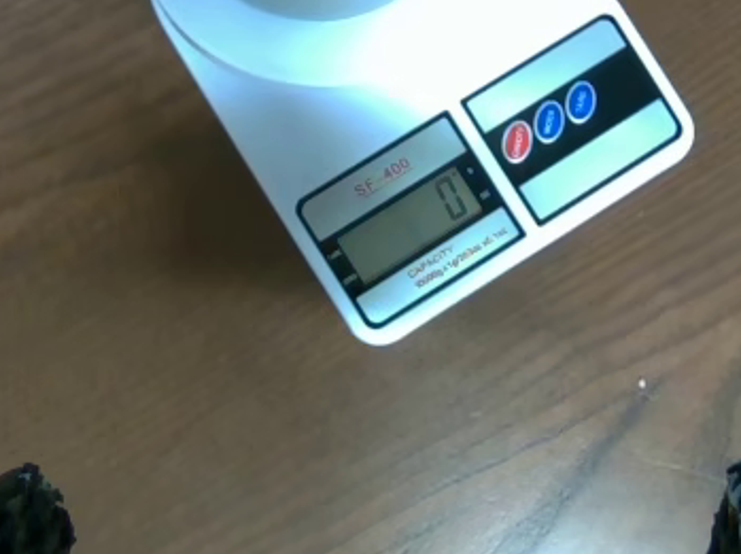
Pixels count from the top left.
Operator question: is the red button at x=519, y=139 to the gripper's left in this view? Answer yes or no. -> no
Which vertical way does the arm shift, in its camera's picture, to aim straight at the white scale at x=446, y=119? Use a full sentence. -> Pointing the TCP at the white scale at x=446, y=119 means moving it in the image up.
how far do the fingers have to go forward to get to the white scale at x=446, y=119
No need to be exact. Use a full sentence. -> For the fingertips to be even with the white scale at x=446, y=119, the arm must advance 19 cm.
